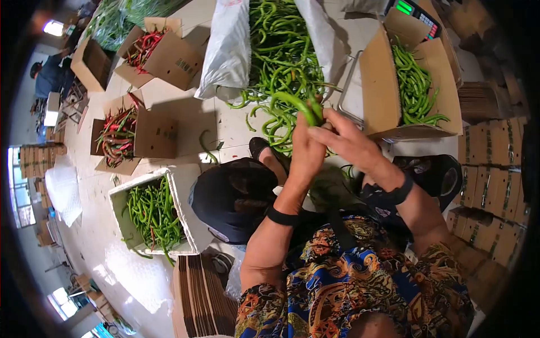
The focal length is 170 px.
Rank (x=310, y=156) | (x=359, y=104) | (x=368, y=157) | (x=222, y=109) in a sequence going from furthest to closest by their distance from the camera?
(x=222, y=109) → (x=359, y=104) → (x=310, y=156) → (x=368, y=157)

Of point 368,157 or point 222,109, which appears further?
point 222,109

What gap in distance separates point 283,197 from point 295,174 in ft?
0.15

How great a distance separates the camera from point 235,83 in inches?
23.64

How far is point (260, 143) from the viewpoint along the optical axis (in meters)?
0.70

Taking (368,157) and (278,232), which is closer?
(368,157)

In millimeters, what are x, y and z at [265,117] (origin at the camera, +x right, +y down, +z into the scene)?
(-30, -197, 718)

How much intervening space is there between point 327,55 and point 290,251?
69.0cm

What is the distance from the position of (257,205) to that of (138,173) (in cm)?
91.5

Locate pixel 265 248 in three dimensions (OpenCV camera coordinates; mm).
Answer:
(-12, 157, 294)

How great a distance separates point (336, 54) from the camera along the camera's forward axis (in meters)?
0.60

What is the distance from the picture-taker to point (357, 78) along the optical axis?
1.941 ft

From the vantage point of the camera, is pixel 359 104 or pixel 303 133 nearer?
pixel 303 133

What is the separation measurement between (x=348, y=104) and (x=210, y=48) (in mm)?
558

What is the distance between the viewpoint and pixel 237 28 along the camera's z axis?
0.46 metres

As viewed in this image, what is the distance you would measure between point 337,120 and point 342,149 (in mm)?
53

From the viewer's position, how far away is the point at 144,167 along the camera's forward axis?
0.82 metres

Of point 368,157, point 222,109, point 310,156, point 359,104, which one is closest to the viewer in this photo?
point 368,157

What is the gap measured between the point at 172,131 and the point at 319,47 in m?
0.76

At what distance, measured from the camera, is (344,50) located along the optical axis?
2.166ft

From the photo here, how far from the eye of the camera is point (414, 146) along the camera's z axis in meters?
0.61

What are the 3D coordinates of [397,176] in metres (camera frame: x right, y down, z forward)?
(0.199, 0.020, 0.222)

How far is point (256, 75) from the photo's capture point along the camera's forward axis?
697mm
